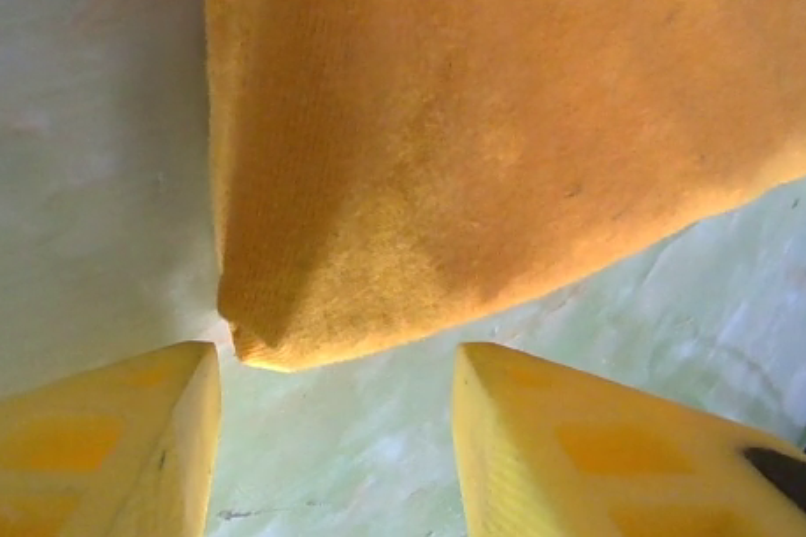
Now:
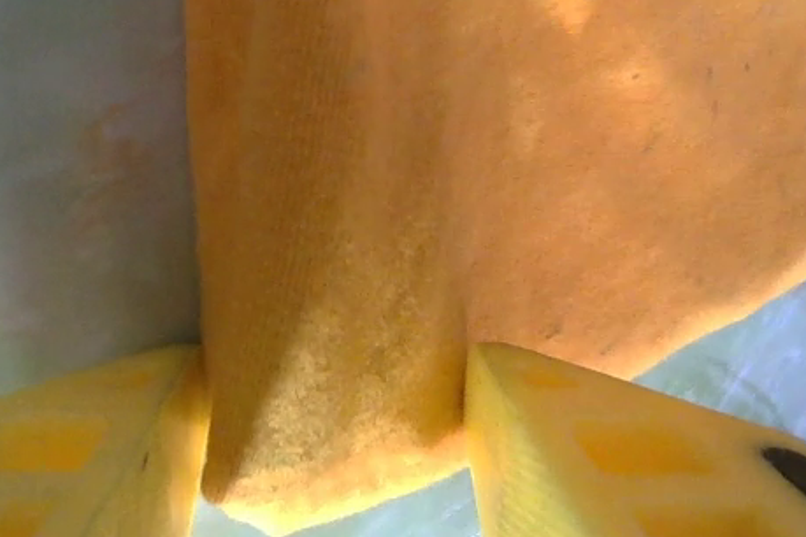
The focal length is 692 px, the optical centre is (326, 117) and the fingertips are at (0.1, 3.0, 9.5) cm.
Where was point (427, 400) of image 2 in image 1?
[449, 238]
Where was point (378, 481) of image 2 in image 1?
[393, 319]
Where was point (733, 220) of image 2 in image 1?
[738, 104]
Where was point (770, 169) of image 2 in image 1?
[768, 62]
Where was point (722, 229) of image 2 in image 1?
[728, 111]
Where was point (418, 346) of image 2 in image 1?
[444, 169]
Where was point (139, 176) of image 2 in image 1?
out of view
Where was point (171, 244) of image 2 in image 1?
[180, 59]
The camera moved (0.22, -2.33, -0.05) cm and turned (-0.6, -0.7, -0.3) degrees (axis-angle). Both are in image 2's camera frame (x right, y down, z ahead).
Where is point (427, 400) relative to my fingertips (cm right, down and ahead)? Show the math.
Same point in image 1: (449, 238)
Lens distortion: small
Without the rotation = (449, 238) rotated by (0.6, 0.7, 0.3) degrees = (457, 231)
Parallax in y = 231 - 400 = -169 px
Pixels from centre = 231 - 117 = 114 px
Depth = (focal length * move down - pixels from centre * move ahead) / parallax = (692 * (-2.33) - 114 * (-0.05)) / (-169) = (-1612.36 - (-5.7)) / (-169) = -1606.66 / (-169) = 9.5 cm
Right of the camera = (x - centre x) * depth / focal length = (427 - 326) * 9.5 / 692 = 1.4 cm
Down from the camera = (y - centre y) * depth / focal length = (400 - 117) * 9.5 / 692 = 3.9 cm
Offset = (right, down, depth) - fingertips = (1.4, 3.9, 9.5) - (0.1, 3.0, 9.5) = (1.3, 0.9, 0.0) cm
Between the fingers? yes
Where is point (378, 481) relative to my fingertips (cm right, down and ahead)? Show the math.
Same point in image 1: (393, 319)
Lens distortion: small
Without the rotation = (393, 319) rotated by (0.6, 0.7, 0.3) degrees = (400, 312)
Parallax in y = 312 - 481 = -169 px
Pixels from centre = 312 - 117 = 195 px
Depth = (focal length * move down - pixels from centre * move ahead) / parallax = (692 * (-2.33) - 195 * (-0.05)) / (-169) = (-1612.36 - (-9.75)) / (-169) = -1602.61 / (-169) = 9.5 cm
Right of the camera = (x - centre x) * depth / focal length = (378 - 326) * 9.5 / 692 = 0.7 cm
Down from the camera = (y - centre y) * depth / focal length = (481 - 117) * 9.5 / 692 = 5.0 cm
Offset = (right, down, depth) - fingertips = (0.7, 5.0, 9.5) - (0.1, 3.0, 9.5) = (0.6, 2.0, 0.0) cm
Between the fingers? maybe
